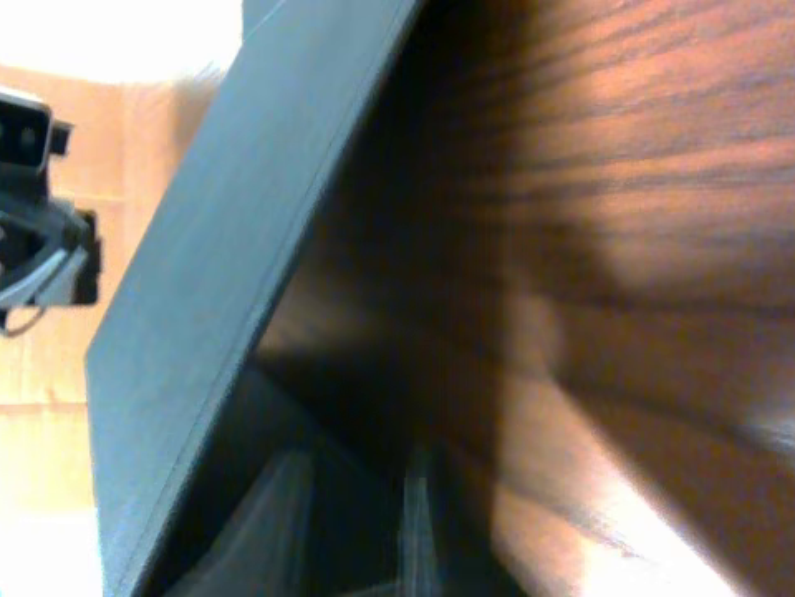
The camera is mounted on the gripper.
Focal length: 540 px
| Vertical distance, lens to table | 8 centimeters |
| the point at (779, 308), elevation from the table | 0 centimeters |
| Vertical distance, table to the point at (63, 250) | 9 centimeters |
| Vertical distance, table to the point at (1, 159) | 12 centimeters |
